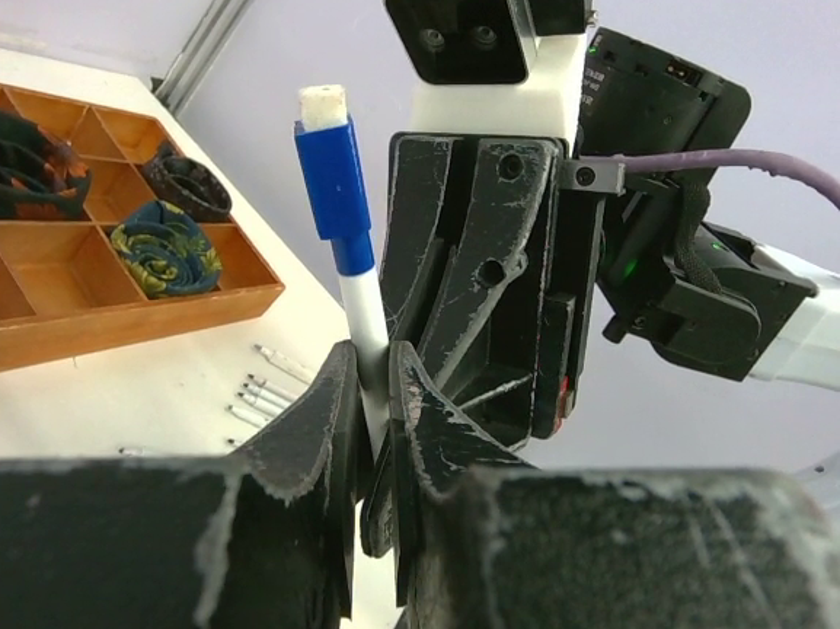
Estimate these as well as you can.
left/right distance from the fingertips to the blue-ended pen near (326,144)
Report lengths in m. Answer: 0.008 metres left.
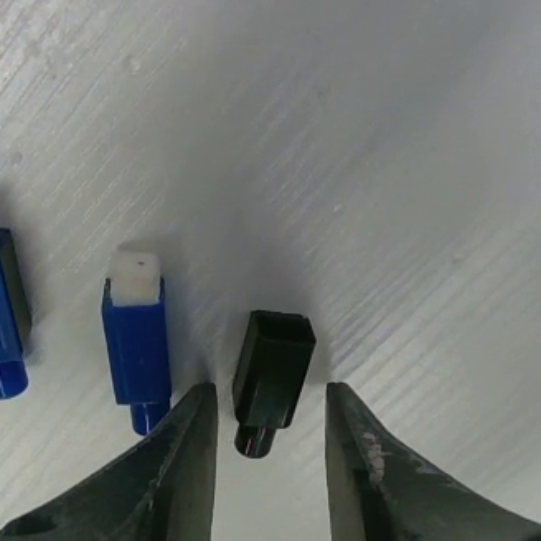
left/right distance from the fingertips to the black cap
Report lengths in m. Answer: 0.003 metres right.
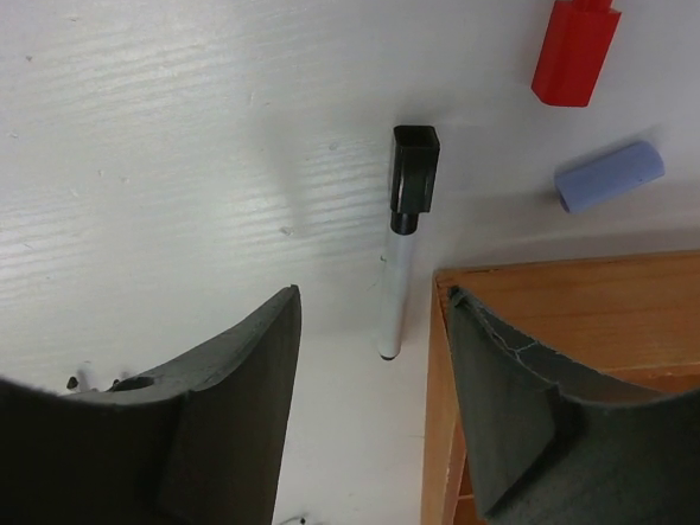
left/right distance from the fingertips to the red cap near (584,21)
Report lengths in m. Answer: 0.051 metres right.
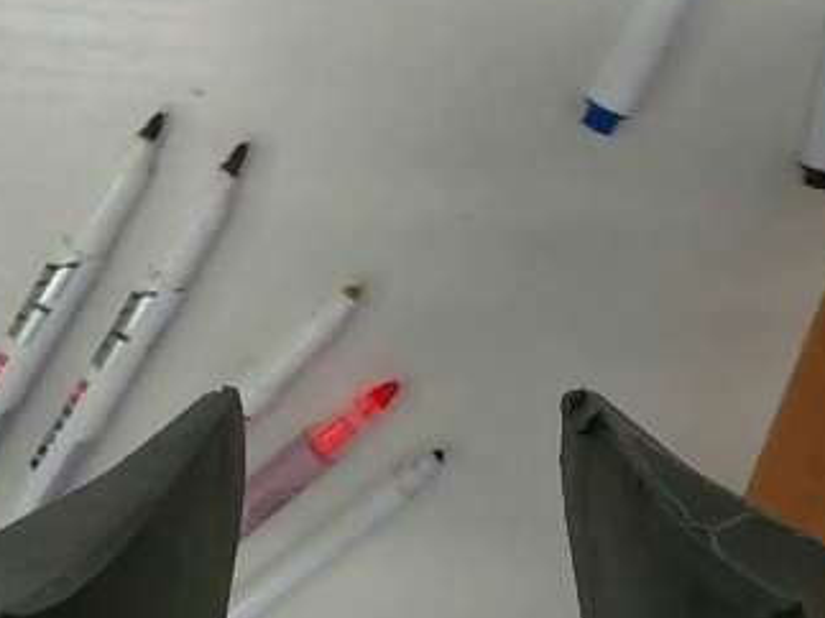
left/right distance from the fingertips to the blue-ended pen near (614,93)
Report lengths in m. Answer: 0.042 metres right.
